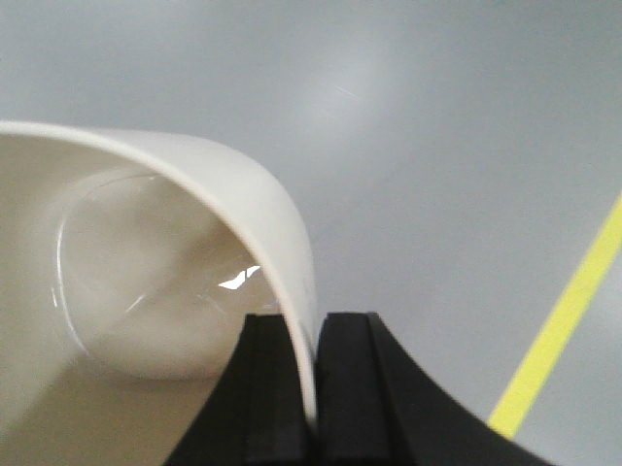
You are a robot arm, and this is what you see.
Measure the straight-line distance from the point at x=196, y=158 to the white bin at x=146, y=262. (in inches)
approx 4 inches
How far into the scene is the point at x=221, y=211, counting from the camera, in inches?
Around 3 inches.
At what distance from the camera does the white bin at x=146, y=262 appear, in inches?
It's about 7 inches away.
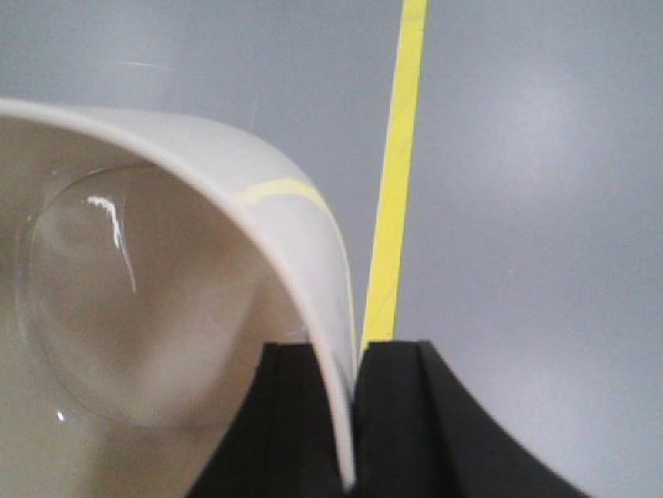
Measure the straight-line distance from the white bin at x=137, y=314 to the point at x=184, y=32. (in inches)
approx 55 inches
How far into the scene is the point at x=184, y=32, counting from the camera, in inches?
Around 57 inches.
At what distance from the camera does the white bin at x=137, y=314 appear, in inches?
It's about 8 inches away.
